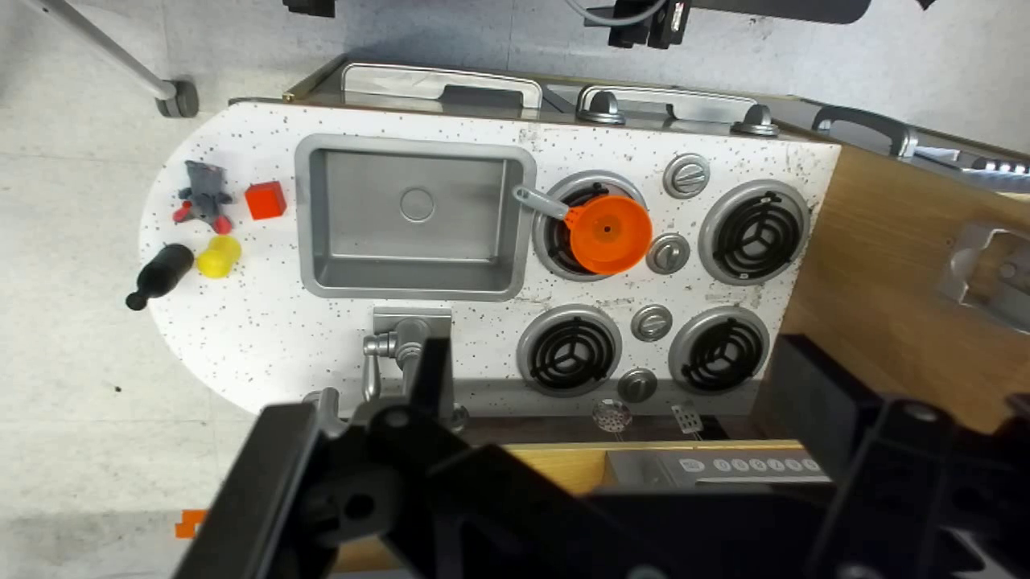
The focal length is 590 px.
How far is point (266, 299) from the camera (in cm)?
66.6
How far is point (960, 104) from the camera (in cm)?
124.9
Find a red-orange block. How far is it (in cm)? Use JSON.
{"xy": [266, 200], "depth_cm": 58.3}
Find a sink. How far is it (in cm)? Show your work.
Pixel: (414, 292)
Edges: (297, 214), (530, 221)
Apparent size = √((530 - 297)² + (221 - 214)²) = 233 px
Physical size ≈ 25.0 cm
Distance from the camera = focal length · physical size / apparent size = 590 · 25.0 / 233 = 63.3 cm
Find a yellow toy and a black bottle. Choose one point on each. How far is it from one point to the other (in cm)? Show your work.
Yellow toy: at (219, 257), depth ≈ 60.7 cm
Black bottle: at (163, 272), depth ≈ 58.5 cm
Gap across the image ≈ 4.7 cm
Depth gap = 60.7 - 58.5 = 2.2 cm
Straight-line distance = √(gap across the image² + depth gap²) = √(4.7² + 2.2²) = 5.2 cm
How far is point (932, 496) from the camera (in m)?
0.087
